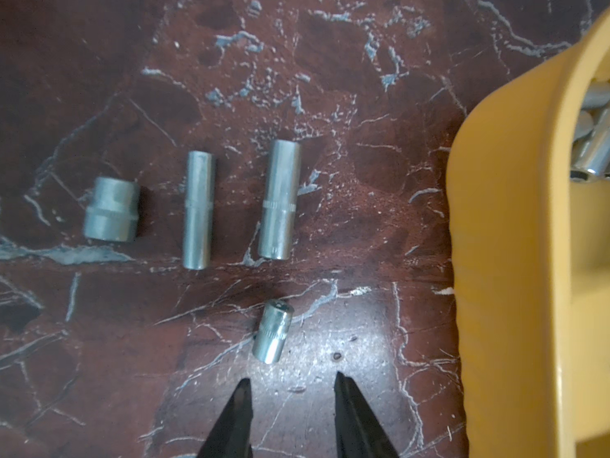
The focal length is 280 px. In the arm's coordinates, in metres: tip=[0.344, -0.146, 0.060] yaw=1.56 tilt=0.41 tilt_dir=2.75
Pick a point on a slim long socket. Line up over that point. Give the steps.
Slim long socket: at (201, 166)
Where the gripper would land: (284, 344)
Offset right in the image ~ -0.034 m
Offset up in the image ~ 0.074 m
Image right, in the arm's axes = (cos(yaw), sin(yaw)) = (cos(1.56), sin(1.56)) = (0.011, 1.000)
Image up, in the arm's axes = (-sin(yaw), cos(yaw)) = (-1.000, 0.011)
Move = offset right * image right + offset up * image up = -0.034 * (0.011, 1.000) + 0.074 * (-1.000, 0.011) = (-0.074, -0.033) m
New position = tip + move = (0.344, -0.146) + (-0.074, -0.033) = (0.270, -0.179) m
Distance to move = sqrt((-0.074)**2 + (-0.033)**2) = 0.081 m
Lined up before moving (within 0.02 m)? 0.081 >= 0.02, so no
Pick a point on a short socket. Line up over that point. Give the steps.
Short socket: at (113, 216)
Where the gripper would land: (284, 344)
Offset right in the image ~ -0.067 m
Offset up in the image ~ 0.055 m
Image right, in the arm's axes = (cos(yaw), sin(yaw)) = (cos(1.56), sin(1.56)) = (0.011, 1.000)
Image up, in the arm's axes = (-sin(yaw), cos(yaw)) = (-1.000, 0.011)
Move = offset right * image right + offset up * image up = -0.067 * (0.011, 1.000) + 0.055 * (-1.000, 0.011) = (-0.056, -0.066) m
New position = tip + move = (0.344, -0.146) + (-0.056, -0.066) = (0.288, -0.212) m
Distance to move = sqrt((-0.056)**2 + (-0.066)**2) = 0.087 m
Lined up before moving (within 0.02 m)? 0.087 >= 0.02, so no
